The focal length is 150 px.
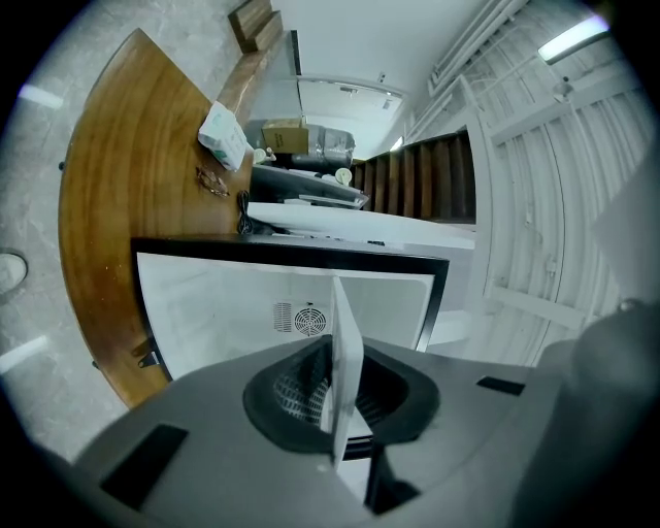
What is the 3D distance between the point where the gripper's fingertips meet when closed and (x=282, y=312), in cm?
32.9

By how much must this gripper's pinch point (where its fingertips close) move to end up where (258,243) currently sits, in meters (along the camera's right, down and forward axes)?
(-0.085, -0.073, 0.042)

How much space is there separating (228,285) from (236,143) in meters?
0.40

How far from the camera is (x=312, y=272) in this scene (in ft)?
0.54

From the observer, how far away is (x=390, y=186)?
2.31 m

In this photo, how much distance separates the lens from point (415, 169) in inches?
80.17

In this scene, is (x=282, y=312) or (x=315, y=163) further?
(x=315, y=163)

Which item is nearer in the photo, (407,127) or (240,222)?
(240,222)

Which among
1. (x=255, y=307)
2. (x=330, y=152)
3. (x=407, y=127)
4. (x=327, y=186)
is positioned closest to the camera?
(x=255, y=307)

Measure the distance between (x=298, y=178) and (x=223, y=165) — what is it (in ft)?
2.57

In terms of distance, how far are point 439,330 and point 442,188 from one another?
176.9cm

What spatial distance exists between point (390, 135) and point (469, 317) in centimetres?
418.4

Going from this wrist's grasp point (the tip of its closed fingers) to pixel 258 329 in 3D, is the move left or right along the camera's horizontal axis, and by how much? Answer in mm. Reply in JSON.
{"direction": "left", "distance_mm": 220}

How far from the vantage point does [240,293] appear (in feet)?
1.22

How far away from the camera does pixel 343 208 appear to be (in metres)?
1.24

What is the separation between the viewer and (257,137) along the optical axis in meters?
1.24

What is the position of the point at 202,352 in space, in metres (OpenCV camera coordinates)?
(-0.330, 0.229, 0.295)

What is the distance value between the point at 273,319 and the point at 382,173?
2.90 metres

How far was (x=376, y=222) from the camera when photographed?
1.27m

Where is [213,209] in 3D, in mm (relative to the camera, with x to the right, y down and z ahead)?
(-353, -158, 386)

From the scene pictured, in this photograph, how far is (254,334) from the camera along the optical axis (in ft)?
1.33

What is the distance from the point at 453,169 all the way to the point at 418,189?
1.867 feet

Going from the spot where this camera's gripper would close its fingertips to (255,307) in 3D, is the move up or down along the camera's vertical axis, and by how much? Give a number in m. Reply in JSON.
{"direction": "down", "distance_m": 0.069}

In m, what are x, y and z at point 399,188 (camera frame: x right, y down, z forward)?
(1.093, -1.214, 2.281)

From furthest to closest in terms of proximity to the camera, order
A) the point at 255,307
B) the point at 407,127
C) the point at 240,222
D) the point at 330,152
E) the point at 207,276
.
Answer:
the point at 407,127
the point at 330,152
the point at 240,222
the point at 255,307
the point at 207,276

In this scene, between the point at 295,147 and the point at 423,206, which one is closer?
the point at 295,147

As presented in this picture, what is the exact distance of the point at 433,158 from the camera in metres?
1.78
